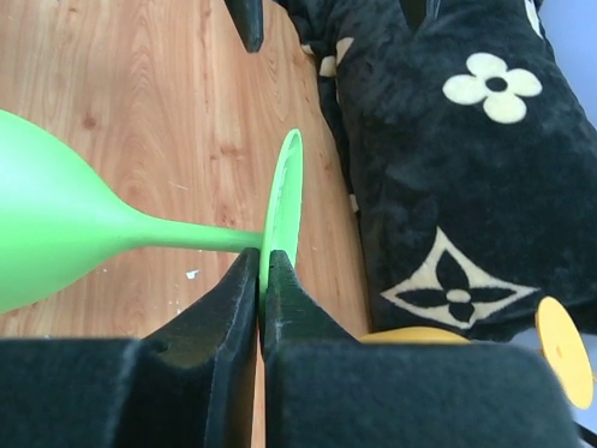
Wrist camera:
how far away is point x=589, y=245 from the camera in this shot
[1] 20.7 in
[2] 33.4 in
1
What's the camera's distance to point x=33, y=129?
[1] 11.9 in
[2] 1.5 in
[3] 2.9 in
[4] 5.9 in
4
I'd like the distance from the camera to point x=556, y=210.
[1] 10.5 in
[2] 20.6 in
2
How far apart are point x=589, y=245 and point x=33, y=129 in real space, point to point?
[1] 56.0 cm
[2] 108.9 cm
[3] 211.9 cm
1
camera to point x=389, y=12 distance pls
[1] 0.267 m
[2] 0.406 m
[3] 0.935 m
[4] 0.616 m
4
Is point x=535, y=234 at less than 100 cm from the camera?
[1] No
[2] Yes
2
